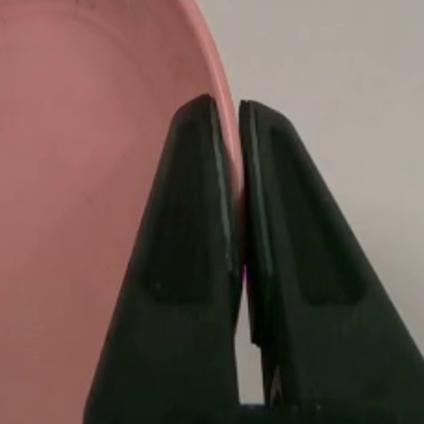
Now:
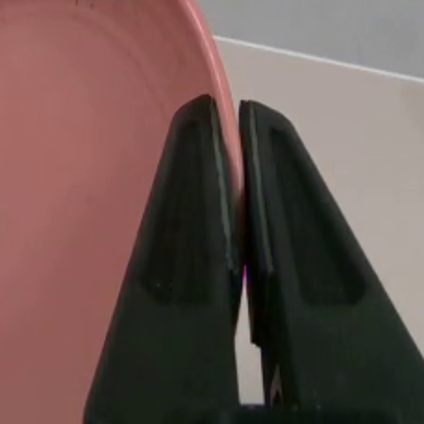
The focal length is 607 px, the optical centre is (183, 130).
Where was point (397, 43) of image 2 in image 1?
out of view
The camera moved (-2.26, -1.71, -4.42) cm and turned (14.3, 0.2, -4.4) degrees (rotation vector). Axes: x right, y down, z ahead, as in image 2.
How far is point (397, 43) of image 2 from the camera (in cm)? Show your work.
Same point in image 1: out of view, so can't triangulate
Estimated depth: about 68.8 cm
